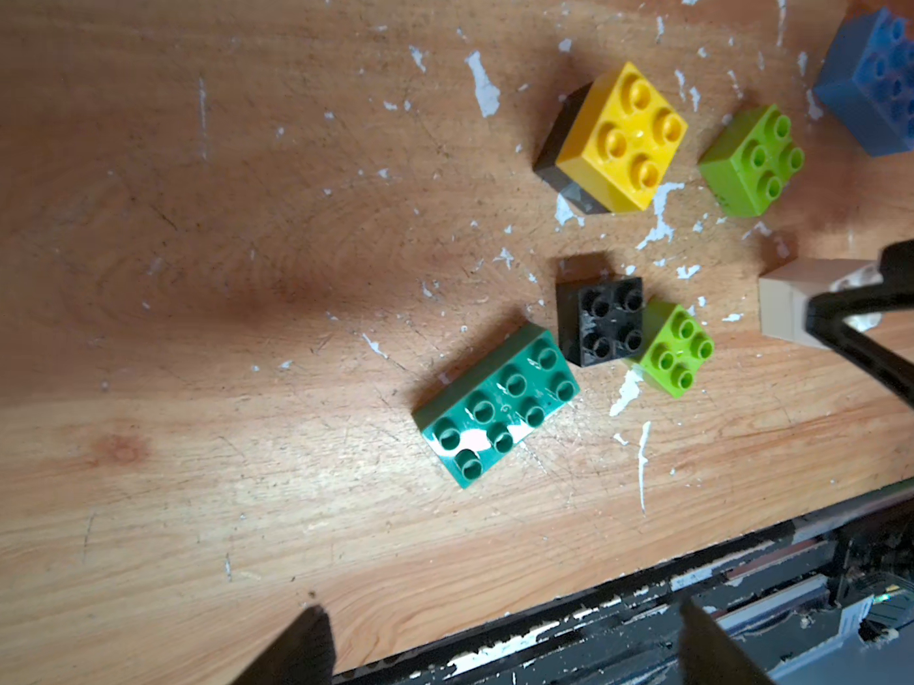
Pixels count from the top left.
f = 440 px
(1) To move the view from the yellow brick at (628, 131) over to the blue brick at (875, 85), should the camera pan left or right?
A: right
B: left
Solution: A
(2) Seen from the camera, does reaching the long green brick at (497, 403) from its right put the hand between the blue brick at (875, 85) and the long green brick at (497, 403)?
A: yes
B: no
Solution: A
(3) If you ran np.flipud on the photo, which side would the yellow brick at (628, 131) appear on, left or right?
A: left
B: right
Solution: B
(4) If objects were handed over in order from the top of the image to the bottom, which of the long green brick at (497, 403) or the yellow brick at (628, 131) would be handed over first?
A: the long green brick
B: the yellow brick
Solution: B
(5) Trimming the image upward from its lower edge, which of the blue brick at (875, 85) or the long green brick at (497, 403) is the last to be trimmed off?
A: the blue brick
B: the long green brick
Solution: A
